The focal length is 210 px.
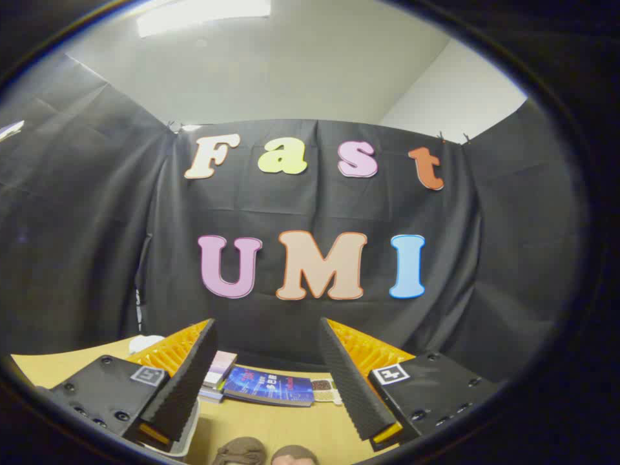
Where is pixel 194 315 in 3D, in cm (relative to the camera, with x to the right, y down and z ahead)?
(-52.3, 44.6, 80.8)

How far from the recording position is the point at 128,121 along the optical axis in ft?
2.17

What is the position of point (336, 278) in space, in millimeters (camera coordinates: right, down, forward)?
(112, 216, 854)

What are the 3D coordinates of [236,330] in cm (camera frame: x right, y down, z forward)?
(-31.0, 50.0, 80.5)

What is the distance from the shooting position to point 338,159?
96.7 cm

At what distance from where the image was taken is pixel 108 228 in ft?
2.07

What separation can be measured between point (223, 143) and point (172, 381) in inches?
48.27

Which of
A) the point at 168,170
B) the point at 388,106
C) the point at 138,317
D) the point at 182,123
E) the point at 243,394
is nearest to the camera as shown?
the point at 243,394

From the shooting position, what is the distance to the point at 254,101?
1906 mm

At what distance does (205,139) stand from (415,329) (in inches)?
62.28

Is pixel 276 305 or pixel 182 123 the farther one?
pixel 182 123

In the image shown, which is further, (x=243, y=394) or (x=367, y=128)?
(x=367, y=128)

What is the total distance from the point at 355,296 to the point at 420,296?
0.32 metres

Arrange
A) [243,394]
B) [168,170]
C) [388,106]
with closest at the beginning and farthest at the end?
[243,394] → [168,170] → [388,106]

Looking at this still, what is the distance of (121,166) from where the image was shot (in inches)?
27.08

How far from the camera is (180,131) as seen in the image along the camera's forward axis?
3.459 ft

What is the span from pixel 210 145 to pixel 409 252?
120.1 cm

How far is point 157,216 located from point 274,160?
691mm

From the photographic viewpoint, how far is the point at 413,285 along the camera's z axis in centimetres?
84.7

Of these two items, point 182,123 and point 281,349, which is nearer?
point 281,349

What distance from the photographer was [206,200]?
93.1 cm

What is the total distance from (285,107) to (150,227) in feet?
6.87

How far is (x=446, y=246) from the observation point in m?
0.86
